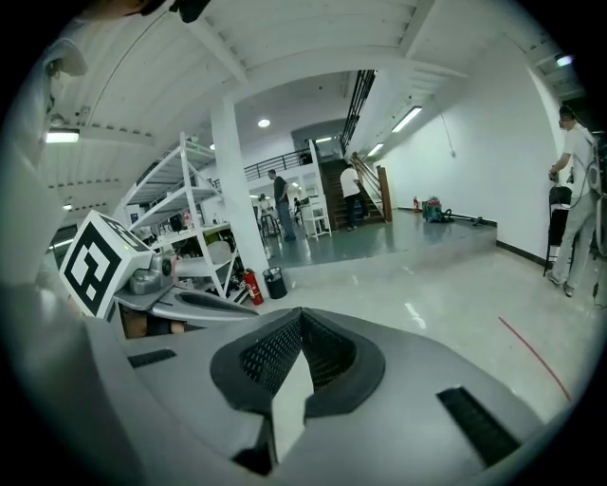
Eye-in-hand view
**Question:** Tell me the distance between pixel [361, 110] and pixel [222, 207]. Answer in centimeters. Just the number.
**Answer:** 689

**Question:** Tell me the distance between the camera and pixel [292, 276]. Answer in centimeters. Just the number.
**Answer:** 176

**Question:** How far do you reckon pixel [255, 150] is from pixel [328, 253]? Answer in centimeters. Just the number.
**Answer:** 742

